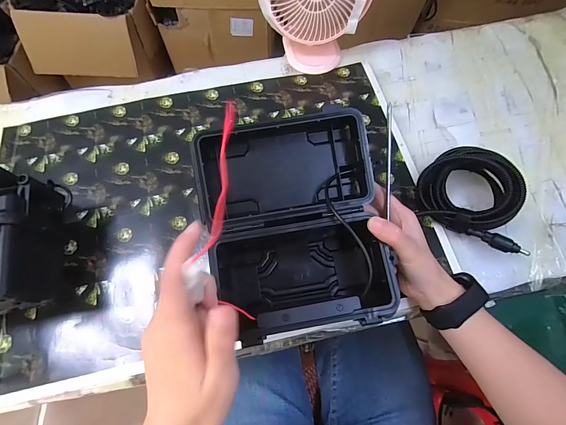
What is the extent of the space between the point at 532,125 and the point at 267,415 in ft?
1.891

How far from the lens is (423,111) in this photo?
0.481 metres

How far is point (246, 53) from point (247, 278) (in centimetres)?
108.6

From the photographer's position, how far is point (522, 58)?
51.4cm

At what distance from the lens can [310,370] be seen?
577 mm

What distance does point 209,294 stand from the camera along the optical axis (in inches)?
9.73

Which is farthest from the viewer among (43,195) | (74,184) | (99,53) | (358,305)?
(99,53)

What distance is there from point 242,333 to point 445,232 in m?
0.285

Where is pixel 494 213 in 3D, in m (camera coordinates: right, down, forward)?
(0.248, 0.001, 0.367)

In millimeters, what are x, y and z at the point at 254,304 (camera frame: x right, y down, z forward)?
(-33, 107, 364)

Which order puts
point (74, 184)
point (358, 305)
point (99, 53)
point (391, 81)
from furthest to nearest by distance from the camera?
point (99, 53) → point (391, 81) → point (74, 184) → point (358, 305)

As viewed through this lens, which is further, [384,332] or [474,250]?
[384,332]

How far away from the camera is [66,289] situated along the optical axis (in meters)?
0.386

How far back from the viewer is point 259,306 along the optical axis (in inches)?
14.33

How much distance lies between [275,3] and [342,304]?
43.4 centimetres

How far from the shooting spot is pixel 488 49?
52.7 centimetres

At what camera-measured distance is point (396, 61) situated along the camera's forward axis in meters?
0.521

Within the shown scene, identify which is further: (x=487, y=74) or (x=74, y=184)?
(x=487, y=74)

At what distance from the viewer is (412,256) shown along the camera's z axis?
0.312m

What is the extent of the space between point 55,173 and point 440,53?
633 millimetres

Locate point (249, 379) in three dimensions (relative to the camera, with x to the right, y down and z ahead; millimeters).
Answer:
(-52, 255, 478)

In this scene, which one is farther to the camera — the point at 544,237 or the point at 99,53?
the point at 99,53

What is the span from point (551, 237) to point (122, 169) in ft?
1.900
